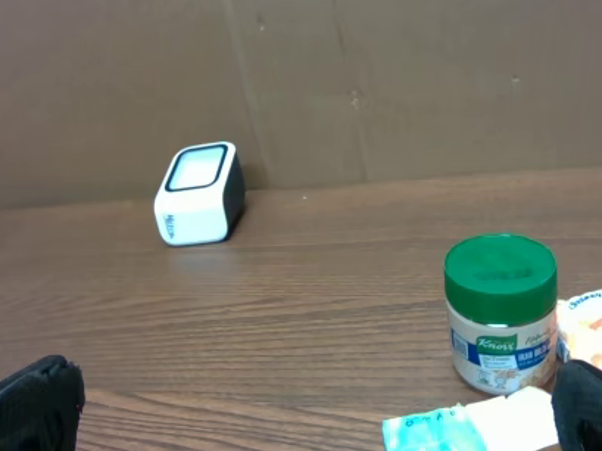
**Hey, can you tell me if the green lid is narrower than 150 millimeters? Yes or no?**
Yes.

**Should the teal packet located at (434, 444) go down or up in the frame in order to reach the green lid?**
up

